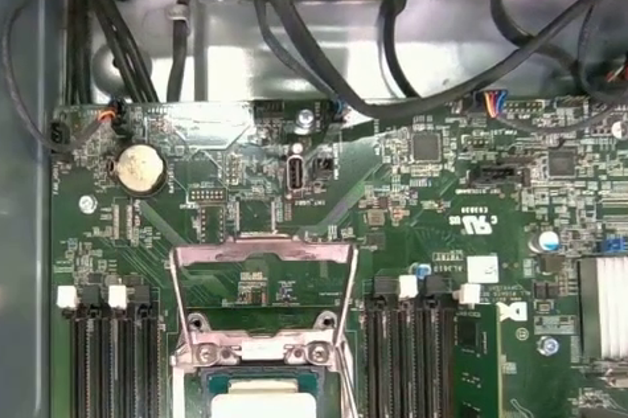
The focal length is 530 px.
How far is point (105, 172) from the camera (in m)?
0.23
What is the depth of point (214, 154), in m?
0.23
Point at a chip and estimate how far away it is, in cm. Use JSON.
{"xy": [425, 142], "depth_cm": 22.5}
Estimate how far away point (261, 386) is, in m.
0.21
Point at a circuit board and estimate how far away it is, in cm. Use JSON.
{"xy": [467, 217], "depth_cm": 22.3}
